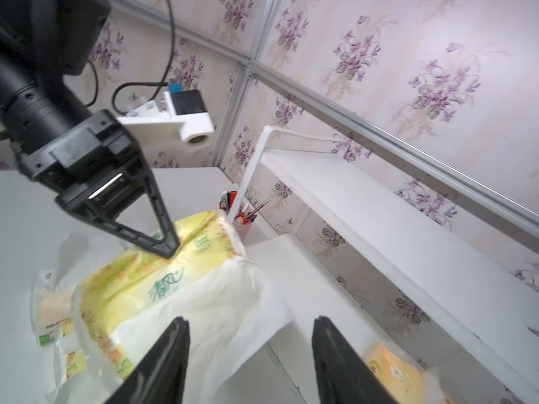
The lateral move that lines the hand up with the yellow tissue pack located at (141, 278) is 8 centimeters left.
The axial distance from the jaws to the yellow tissue pack located at (141, 278) is 7 centimeters.
